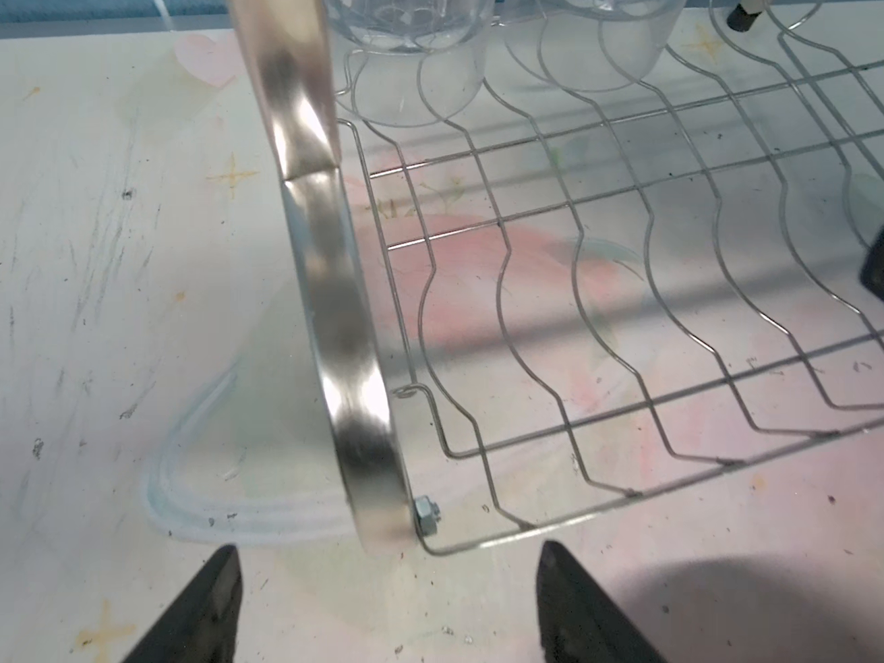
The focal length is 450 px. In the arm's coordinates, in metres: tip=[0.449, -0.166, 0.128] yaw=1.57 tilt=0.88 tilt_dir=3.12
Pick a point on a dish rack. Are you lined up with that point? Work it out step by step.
Dish rack: pixel (634, 332)
Spot straight below the gripper: (371, 539)
Error right in the picture ≈ 0.136 m
Error up in the picture ≈ 0.089 m
Picture right, in the arm's axes = (cos(yaw), sin(yaw)) = (cos(1.57), sin(1.57)) = (0.001, 1.000)
Picture up, in the arm's axes = (-sin(yaw), cos(yaw)) = (-1.000, 0.001)
Move = error right × picture right + error up × picture up = 0.136 × (0.001, 1.000) + 0.089 × (-1.000, 0.001) = (-0.089, 0.136) m
Goal = tip + move = (0.449, -0.166) + (-0.089, 0.136) = (0.360, -0.030) m
Length of the move = √((-0.089)² + 0.136²) = 0.163 m
Lined up (within 0.02 m)? 0.163 ≥ 0.02, so no
